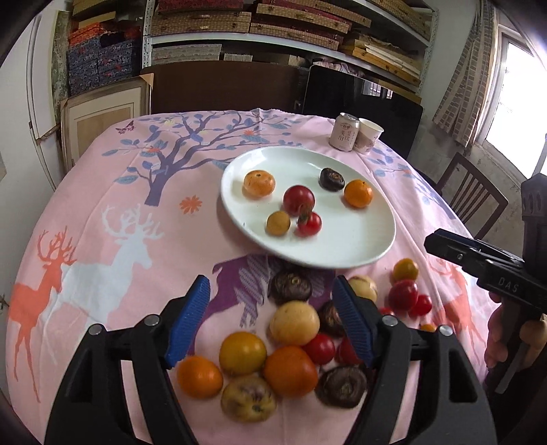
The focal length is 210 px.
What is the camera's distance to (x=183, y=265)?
0.214 m

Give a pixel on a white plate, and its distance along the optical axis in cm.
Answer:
(359, 246), 26.3 cm

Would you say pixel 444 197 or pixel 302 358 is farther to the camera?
pixel 444 197

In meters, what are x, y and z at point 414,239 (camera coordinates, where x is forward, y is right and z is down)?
(0.299, 0.246, 0.024)

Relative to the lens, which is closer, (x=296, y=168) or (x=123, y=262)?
(x=123, y=262)

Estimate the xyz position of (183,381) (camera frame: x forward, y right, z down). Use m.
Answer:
(0.114, -0.065, 0.116)

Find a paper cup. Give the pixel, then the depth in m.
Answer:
(368, 139), 0.476 m

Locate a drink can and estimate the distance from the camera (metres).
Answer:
(344, 132), 0.462 metres

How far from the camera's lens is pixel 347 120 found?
0.446 m

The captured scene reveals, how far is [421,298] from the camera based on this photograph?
0.200m

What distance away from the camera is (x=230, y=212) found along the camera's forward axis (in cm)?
22.7

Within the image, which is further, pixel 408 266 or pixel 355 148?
pixel 355 148

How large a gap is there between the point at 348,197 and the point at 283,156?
0.137m

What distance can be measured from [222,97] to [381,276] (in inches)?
45.58

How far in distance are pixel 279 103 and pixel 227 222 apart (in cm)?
109.5

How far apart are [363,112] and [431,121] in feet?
2.170

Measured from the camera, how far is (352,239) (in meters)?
0.273

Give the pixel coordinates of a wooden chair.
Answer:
(472, 202)

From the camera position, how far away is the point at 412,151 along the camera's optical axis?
4.602 feet

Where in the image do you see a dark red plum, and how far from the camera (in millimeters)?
(298, 199), 262 millimeters

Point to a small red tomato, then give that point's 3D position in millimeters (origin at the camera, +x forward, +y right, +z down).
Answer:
(309, 224), at (247, 47, -1)

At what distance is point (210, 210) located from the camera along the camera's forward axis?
27.4 cm

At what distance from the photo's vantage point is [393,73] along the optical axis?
0.980 metres
